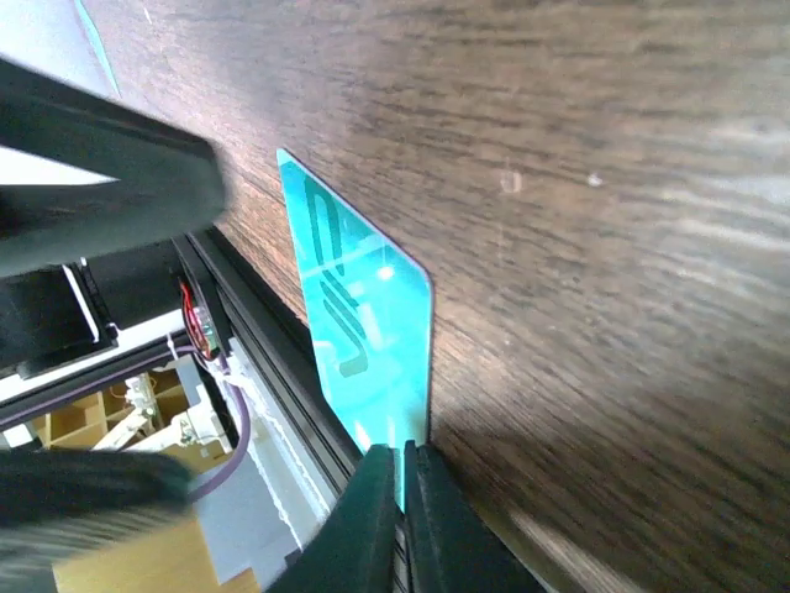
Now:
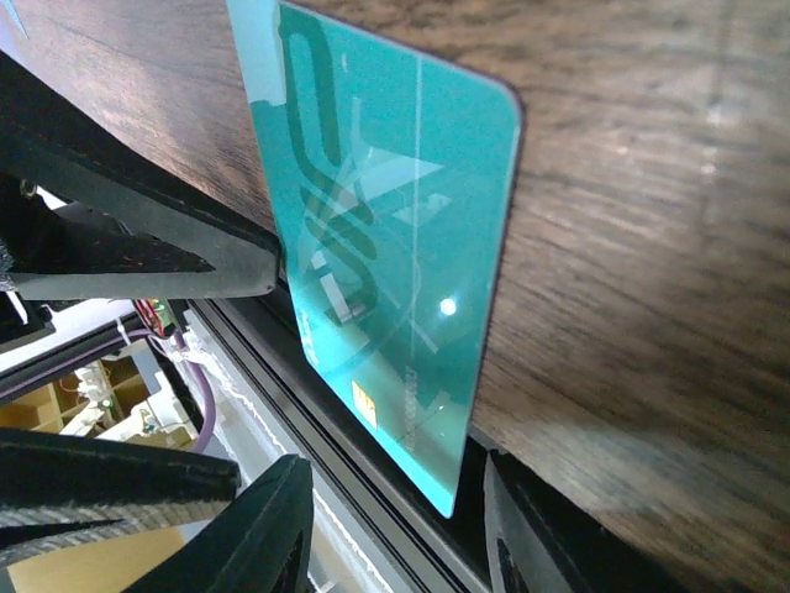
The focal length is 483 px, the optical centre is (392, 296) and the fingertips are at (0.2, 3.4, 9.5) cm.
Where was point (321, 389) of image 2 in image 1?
[338, 423]
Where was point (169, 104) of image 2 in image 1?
[232, 190]
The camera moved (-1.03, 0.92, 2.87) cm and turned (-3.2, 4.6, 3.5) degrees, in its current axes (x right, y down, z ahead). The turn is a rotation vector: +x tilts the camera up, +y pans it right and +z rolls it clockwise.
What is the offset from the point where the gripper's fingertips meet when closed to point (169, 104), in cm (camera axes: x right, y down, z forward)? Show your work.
Match in image 1: (232, 190)
Lens distortion: small
Without the rotation = (232, 190) rotated by (3.2, -4.6, -3.5) degrees = (178, 169)
Disparity in y = 169 - 104 = 65 px
Pixels from centre = 169 - 296 = -127 px
Depth = (focal length * move down - pixels from centre * move ahead) / disparity = (483 * 0.92 - (-127) * 2.87) / 65 = (444.36 - (-364.49)) / 65 = 808.85 / 65 = 12.4 cm
Right of the camera = (x - centre x) * depth / focal length = (169 - 392) * 12.4 / 483 = -5.7 cm
Down from the camera = (y - centre y) * depth / focal length = (104 - 296) * 12.4 / 483 = -4.9 cm
From the fingertips = (right, down, depth) - fingertips = (-5.7, -4.9, 12.4) - (0.2, 3.4, 9.5) = (-5.9, -8.3, 2.9) cm
If I closed now, would that point be between the fingertips? no
